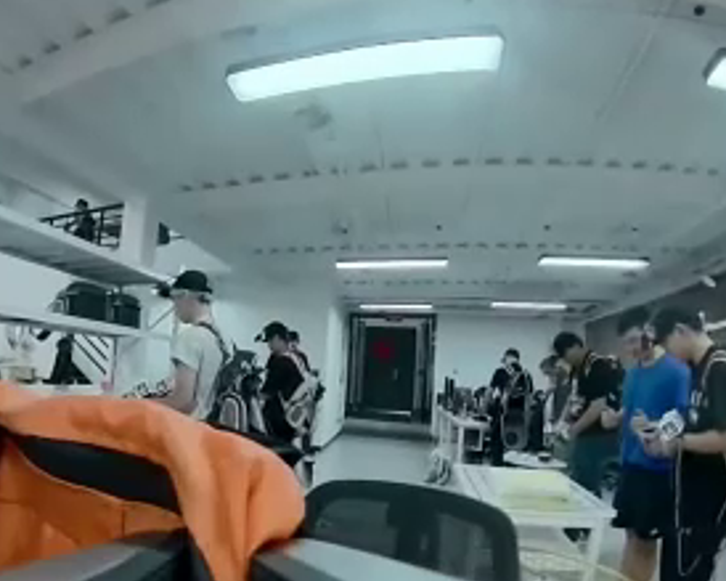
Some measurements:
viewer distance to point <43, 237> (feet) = 5
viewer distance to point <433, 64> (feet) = 6
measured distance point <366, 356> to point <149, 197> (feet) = 14
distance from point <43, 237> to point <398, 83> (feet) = 7
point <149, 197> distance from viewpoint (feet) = 10
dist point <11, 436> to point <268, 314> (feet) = 19
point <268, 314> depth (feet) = 19
